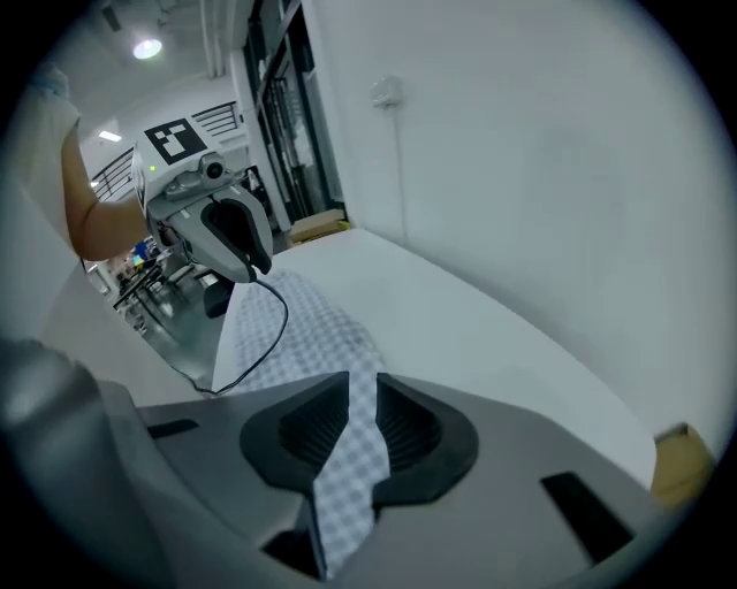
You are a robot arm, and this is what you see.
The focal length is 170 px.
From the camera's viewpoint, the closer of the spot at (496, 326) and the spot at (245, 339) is the spot at (496, 326).
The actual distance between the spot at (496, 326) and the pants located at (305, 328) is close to 14.1 inches.
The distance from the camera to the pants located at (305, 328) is 12.9 inches.
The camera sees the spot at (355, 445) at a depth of 6.5 inches.
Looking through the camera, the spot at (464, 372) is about 8.6 inches away.
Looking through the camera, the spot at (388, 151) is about 19.5 inches away.
